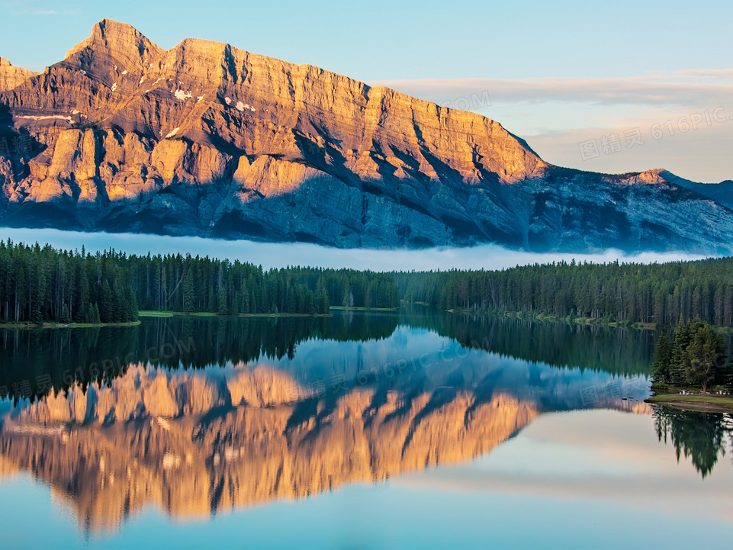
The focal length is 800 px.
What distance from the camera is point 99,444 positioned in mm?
47677

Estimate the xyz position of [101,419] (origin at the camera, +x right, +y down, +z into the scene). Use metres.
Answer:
(-18.09, 9.88, 54.76)

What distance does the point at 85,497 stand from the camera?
3718cm

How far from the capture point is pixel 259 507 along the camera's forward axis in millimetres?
37494

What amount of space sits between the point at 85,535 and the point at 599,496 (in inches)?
958

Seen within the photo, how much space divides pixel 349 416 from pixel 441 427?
7139 millimetres

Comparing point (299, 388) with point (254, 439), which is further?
point (299, 388)

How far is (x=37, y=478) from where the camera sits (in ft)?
132

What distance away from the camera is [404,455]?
49.0 metres

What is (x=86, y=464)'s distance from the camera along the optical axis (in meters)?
42.7

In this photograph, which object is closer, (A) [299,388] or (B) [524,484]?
(B) [524,484]

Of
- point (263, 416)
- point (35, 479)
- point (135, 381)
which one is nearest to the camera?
point (35, 479)

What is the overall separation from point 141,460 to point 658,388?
44.9 metres

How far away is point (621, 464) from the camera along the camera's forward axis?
4622cm

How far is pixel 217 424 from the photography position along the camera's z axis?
5540cm

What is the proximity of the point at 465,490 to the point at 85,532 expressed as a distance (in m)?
18.6

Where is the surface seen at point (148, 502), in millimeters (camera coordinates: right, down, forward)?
(-10141, 10570, 37332)

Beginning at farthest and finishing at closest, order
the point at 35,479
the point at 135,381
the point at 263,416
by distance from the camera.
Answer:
the point at 135,381
the point at 263,416
the point at 35,479

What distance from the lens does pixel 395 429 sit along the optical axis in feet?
183

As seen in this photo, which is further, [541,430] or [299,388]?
[299,388]

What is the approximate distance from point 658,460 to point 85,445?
110 feet

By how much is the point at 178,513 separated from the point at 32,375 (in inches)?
1590

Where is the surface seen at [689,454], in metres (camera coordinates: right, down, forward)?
(19.37, 10.74, 47.73)
